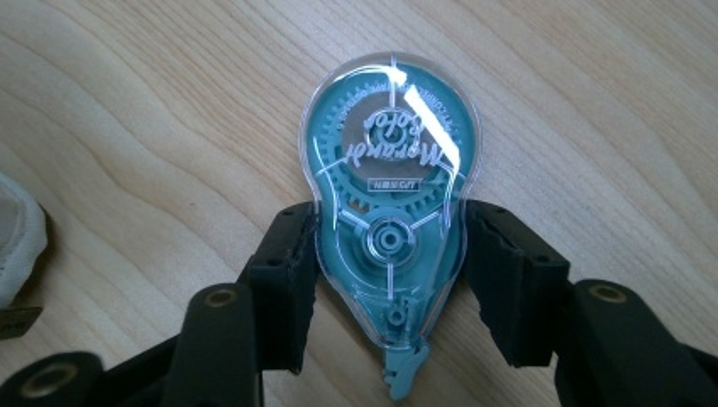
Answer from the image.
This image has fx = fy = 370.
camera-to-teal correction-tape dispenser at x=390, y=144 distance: 9.1 cm
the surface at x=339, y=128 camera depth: 9.2 cm
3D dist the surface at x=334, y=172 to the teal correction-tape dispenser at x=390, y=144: 1.5 cm
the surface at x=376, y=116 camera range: 9.2 cm
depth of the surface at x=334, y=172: 9.1 cm
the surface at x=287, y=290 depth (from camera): 6.8 cm
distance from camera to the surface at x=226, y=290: 6.7 cm
